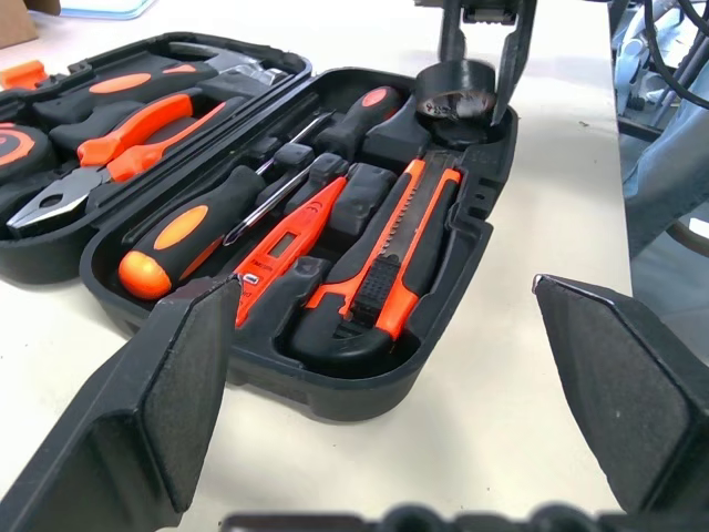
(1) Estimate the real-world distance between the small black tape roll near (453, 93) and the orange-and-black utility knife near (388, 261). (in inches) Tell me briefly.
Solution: ~4.7in
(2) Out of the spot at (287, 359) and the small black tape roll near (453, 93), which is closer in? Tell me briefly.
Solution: Going with the spot at (287, 359).
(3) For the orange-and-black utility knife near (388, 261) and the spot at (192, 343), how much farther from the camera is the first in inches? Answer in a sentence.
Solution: The orange-and-black utility knife near (388, 261) sits 4.2in further back.
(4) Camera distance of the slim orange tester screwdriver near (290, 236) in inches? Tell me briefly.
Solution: Looks like 7.5in.
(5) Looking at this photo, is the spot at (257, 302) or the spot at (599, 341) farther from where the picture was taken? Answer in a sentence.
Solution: The spot at (257, 302) sits farther back.
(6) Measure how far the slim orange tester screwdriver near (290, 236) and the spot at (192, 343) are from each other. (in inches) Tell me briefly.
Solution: Just about 4.7in.
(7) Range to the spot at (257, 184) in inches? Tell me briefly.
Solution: Approximately 8.5in.
